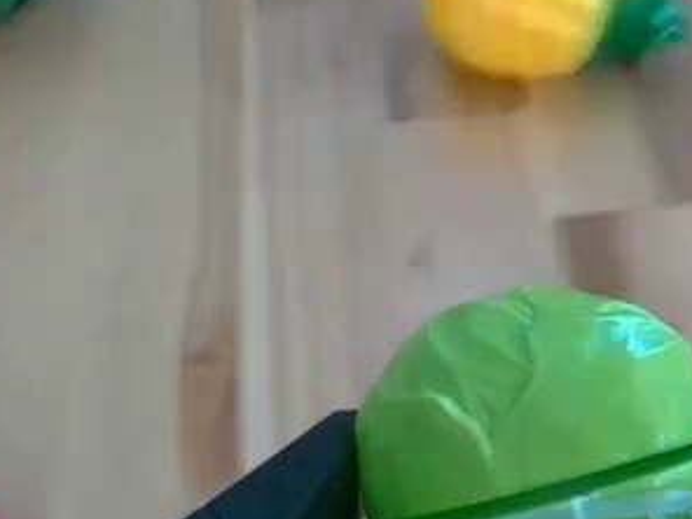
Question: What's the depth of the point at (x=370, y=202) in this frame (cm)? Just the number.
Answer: 22.1

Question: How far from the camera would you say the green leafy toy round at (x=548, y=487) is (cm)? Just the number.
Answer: 7.5

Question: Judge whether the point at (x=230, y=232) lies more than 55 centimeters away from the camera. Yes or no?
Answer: no

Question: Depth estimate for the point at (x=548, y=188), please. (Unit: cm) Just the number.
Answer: 21.5

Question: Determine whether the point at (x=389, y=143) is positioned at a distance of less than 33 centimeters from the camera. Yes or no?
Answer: yes

